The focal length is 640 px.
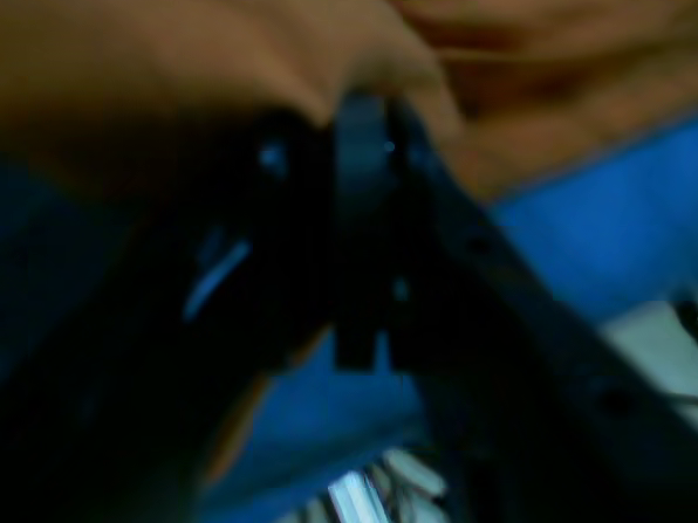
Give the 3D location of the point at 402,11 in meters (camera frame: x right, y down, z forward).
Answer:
(0.018, -0.086, 0.212)

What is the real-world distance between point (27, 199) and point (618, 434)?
0.626 ft

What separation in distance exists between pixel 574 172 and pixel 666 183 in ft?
0.150

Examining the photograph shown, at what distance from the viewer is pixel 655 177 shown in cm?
26.8

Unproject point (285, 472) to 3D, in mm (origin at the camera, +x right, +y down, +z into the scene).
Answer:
(-22, 72, 227)

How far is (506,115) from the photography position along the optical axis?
0.794 ft

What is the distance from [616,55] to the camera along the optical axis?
0.834 feet

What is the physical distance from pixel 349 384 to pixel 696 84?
19.3cm

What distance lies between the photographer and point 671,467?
0.184ft

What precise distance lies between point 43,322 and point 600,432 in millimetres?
184

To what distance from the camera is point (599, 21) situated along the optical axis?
0.818 feet

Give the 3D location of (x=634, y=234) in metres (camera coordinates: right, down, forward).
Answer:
(0.118, -0.012, 0.265)

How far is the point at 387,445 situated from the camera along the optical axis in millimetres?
238

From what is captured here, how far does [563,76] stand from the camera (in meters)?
0.250

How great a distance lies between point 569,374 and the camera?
0.064 meters

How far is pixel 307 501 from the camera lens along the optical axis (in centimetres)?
23.1
